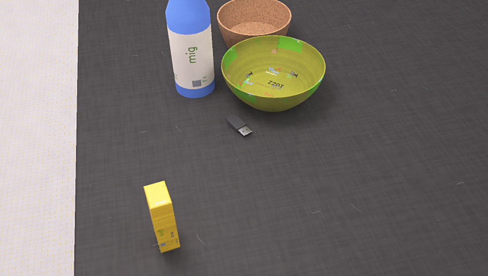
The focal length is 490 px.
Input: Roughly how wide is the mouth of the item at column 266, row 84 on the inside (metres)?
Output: 0.127 metres.
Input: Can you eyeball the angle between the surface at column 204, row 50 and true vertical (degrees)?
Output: 0°.
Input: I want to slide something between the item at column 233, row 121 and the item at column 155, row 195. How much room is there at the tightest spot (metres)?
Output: 0.142 metres.
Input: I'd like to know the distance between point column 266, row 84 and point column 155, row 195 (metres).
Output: 0.270 metres.
